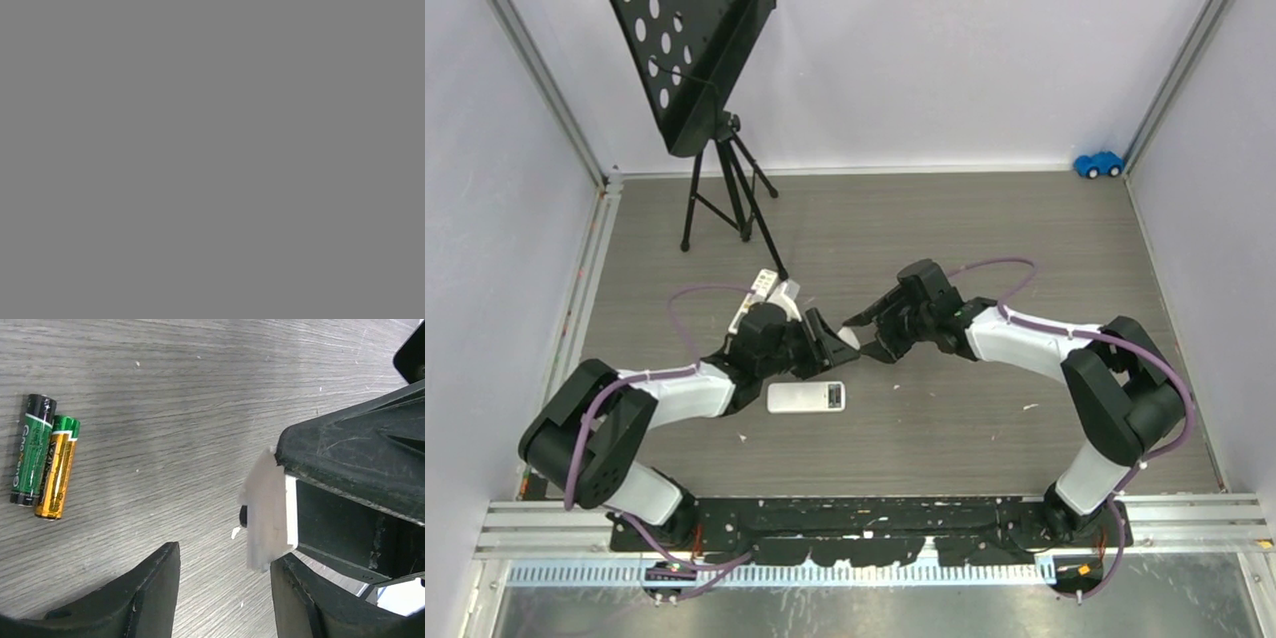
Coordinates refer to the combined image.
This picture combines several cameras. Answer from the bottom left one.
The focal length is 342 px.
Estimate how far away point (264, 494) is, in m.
0.12
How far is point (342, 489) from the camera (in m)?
0.11
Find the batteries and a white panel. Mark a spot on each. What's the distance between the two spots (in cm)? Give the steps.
Batteries: at (45, 456), depth ≈ 13.4 cm
White panel: at (269, 521), depth ≈ 11.8 cm
Gap across the image ≈ 9.0 cm
Depth gap = 13.4 - 11.8 = 1.6 cm
Distance = sqrt(gap across the image^2 + depth gap^2) = sqrt(9.0^2 + 1.6^2) = 9.1 cm
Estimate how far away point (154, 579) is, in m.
0.10
